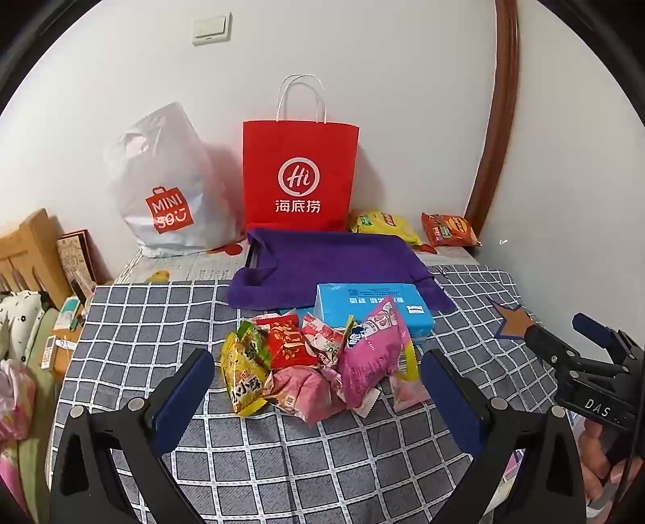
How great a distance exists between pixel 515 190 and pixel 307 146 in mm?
605

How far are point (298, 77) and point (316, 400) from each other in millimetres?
602

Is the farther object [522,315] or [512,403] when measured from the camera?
[522,315]

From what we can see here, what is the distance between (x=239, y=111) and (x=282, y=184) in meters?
0.216

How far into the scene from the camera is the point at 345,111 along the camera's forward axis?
0.487 m

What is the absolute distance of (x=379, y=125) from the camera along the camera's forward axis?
519 mm

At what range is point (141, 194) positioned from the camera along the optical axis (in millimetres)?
382

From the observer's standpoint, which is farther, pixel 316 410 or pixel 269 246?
pixel 269 246

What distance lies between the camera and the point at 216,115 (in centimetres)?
44.0

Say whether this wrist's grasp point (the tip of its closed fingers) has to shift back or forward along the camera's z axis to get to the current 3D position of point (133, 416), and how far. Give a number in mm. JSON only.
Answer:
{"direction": "back", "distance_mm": 77}

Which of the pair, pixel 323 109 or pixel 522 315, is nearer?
pixel 522 315

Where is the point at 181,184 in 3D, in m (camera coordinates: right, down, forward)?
(-0.256, -0.179, 0.390)

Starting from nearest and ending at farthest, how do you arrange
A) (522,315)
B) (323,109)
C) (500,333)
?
1. (500,333)
2. (522,315)
3. (323,109)

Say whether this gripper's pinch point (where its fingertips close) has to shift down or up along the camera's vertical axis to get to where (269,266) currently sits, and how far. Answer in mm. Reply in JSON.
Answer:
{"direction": "up", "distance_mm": 61}

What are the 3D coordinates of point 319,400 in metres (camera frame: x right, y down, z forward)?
(0.002, 0.118, 0.224)

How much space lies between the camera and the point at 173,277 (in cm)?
42.5

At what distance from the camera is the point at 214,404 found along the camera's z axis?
0.789 ft

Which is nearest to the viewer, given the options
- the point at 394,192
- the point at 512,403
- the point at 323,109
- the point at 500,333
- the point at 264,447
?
the point at 264,447

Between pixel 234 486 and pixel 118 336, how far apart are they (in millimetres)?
284

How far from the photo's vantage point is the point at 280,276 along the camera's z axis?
1.472ft

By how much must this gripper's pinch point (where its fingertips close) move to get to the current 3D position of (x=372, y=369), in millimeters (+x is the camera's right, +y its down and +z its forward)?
(56, 56, 108)

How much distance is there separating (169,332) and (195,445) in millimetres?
180

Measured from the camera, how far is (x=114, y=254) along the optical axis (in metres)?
0.608

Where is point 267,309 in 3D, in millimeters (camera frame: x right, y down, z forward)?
(-76, 45, 372)

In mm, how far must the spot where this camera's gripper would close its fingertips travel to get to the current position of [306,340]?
159

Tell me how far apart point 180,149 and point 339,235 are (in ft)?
1.235

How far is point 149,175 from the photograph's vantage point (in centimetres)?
35.5
